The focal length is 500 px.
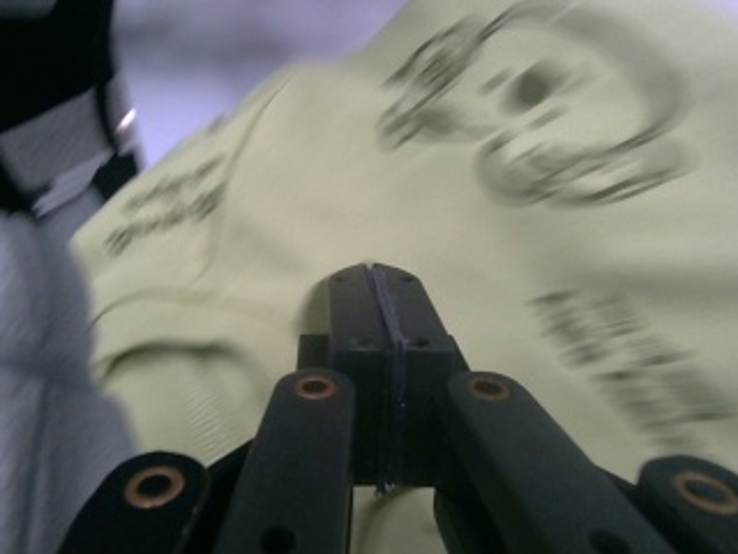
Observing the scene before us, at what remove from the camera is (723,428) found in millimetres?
117

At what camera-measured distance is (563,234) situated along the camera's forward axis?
0.438 feet

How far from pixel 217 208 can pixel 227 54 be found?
0.14 meters

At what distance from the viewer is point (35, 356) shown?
22.3 cm

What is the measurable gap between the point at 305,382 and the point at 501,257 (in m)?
0.08

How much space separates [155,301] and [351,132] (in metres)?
0.08

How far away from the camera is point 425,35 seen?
18.5 cm

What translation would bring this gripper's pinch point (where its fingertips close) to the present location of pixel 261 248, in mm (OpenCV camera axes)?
(-30, -15, 33)

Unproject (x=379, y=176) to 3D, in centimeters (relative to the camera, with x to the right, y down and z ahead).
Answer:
(0.3, -3.1, 15.6)

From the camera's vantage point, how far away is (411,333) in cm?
8.5

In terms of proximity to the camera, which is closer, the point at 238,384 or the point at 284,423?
the point at 284,423

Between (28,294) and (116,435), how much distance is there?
0.09m

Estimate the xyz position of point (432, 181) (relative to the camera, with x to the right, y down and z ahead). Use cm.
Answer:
(1.8, -2.8, 15.1)

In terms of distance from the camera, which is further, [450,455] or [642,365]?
[642,365]

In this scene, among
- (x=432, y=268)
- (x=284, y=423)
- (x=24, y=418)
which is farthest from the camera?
(x=24, y=418)

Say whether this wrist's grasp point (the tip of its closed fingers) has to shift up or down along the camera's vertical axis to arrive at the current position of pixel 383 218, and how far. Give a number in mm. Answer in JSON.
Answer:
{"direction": "up", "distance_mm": 24}

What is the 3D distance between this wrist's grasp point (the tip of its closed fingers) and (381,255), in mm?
35

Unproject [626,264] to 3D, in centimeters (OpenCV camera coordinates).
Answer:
(6.1, -0.3, 12.6)

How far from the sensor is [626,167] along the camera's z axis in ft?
0.45

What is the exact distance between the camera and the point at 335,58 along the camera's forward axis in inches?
9.34

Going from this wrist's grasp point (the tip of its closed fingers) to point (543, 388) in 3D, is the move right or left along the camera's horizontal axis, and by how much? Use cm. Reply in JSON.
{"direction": "right", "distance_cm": 4.2}

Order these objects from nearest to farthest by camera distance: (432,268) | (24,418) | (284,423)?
(284,423)
(432,268)
(24,418)

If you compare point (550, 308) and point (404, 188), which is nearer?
point (550, 308)

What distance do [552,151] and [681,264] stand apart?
0.04 metres

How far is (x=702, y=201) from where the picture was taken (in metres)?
0.13

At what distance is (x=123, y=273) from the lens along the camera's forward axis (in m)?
0.14

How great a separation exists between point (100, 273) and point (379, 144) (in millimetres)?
96
